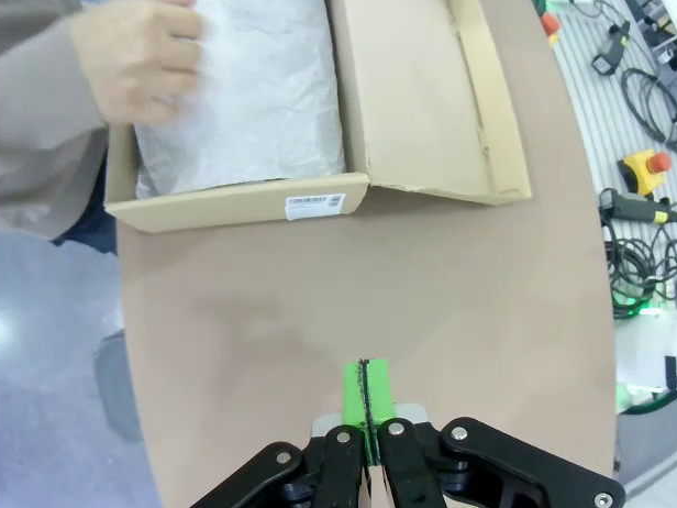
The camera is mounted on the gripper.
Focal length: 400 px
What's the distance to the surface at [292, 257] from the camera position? roughly 411 mm
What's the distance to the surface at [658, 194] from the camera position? roughly 641 mm
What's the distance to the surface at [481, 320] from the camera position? roughly 429 mm
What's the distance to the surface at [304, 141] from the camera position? roughly 337 mm
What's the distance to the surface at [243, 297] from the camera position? roughly 400 mm
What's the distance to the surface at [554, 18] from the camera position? roughly 541 mm
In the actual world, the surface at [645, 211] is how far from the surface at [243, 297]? roughly 705 mm
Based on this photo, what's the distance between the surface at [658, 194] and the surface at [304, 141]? roughly 765 mm
